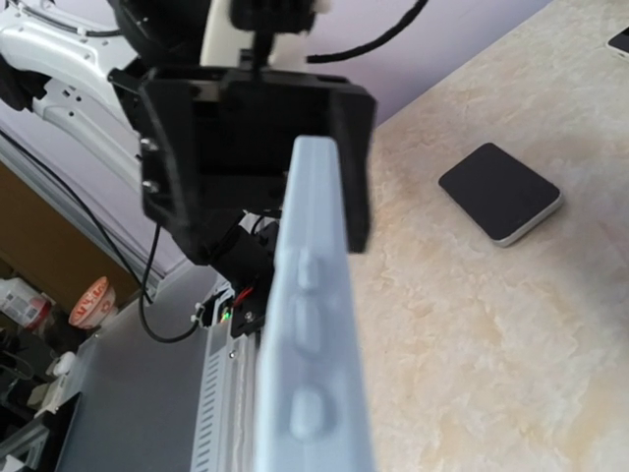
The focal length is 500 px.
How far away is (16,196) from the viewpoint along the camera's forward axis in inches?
59.18

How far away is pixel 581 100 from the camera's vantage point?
0.45 m

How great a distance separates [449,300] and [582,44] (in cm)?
35.7

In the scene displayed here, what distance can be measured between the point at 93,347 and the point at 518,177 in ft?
2.62

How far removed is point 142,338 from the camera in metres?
0.76

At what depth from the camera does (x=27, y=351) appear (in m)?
3.13

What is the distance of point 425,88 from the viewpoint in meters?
0.73

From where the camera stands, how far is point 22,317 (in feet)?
2.95

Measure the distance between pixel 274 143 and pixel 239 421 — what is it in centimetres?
32.2

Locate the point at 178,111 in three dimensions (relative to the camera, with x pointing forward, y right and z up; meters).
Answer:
(0.193, -0.052, 0.050)

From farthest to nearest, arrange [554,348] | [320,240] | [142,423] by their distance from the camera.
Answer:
[142,423], [554,348], [320,240]

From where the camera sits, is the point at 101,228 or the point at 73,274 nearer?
the point at 101,228

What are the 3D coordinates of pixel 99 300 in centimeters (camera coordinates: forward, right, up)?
(90.0, -39.6, -12.1)

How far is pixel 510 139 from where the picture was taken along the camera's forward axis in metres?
0.49

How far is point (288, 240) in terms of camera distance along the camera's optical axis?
0.08 metres

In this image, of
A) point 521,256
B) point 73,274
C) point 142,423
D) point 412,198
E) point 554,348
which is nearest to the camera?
point 554,348

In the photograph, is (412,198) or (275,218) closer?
(412,198)

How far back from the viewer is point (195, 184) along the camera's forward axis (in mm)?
177

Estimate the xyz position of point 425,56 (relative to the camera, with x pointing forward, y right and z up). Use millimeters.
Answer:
(708, 170, 266)

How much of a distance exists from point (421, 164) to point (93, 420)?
22.87 inches

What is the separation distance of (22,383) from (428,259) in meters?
3.73

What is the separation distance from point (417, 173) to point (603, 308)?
30.3 cm

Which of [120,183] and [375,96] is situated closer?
[375,96]
